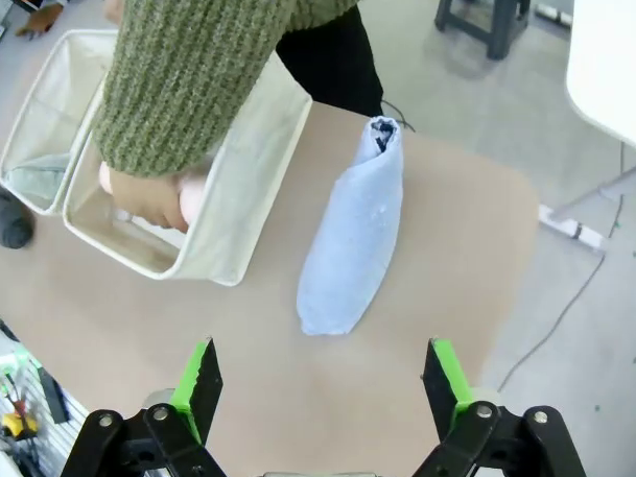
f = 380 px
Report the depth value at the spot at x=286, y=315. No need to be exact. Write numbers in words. four hundred sixty-three millimetres
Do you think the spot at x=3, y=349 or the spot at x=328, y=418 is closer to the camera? the spot at x=328, y=418
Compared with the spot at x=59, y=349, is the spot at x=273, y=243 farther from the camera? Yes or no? no
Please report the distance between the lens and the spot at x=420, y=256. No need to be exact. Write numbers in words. four hundred thirty-six millimetres
